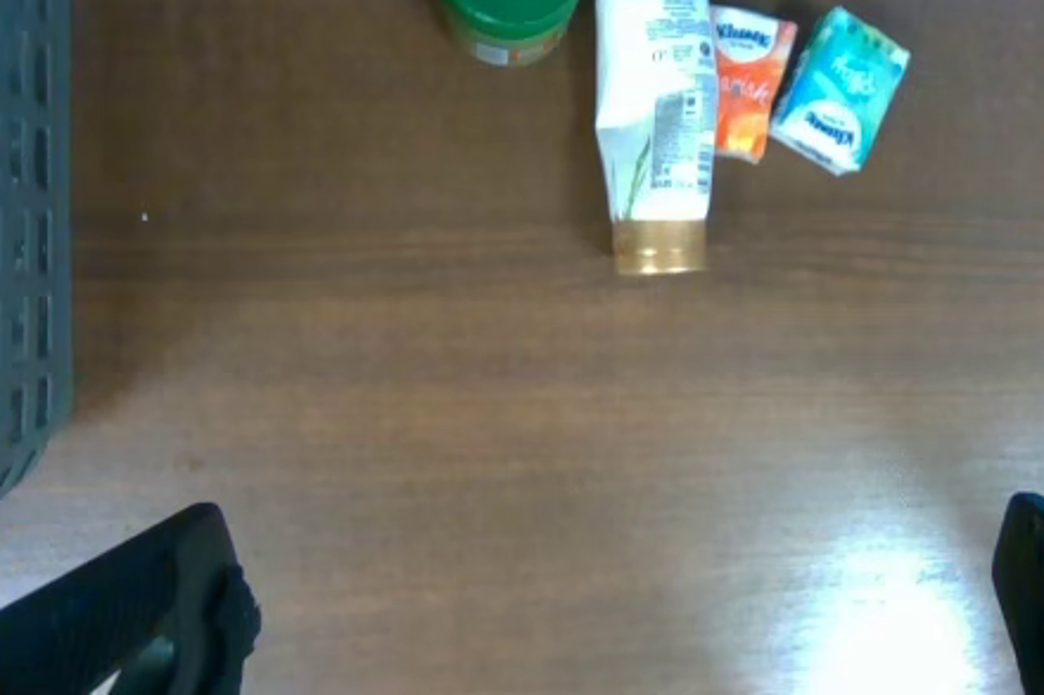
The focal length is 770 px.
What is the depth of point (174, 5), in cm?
38.5
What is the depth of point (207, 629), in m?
0.089
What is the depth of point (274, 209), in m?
0.395
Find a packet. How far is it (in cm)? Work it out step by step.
Pixel: (852, 62)
Opposite edges: (811, 157), (870, 28)
Apparent size = √((870 - 811)² + (157 - 28)²) = 142 px
Actual size ≈ 7.6 cm
Depth = focal length × actual size / apparent size = 770 × 7.6 / 142 = 41.2 cm
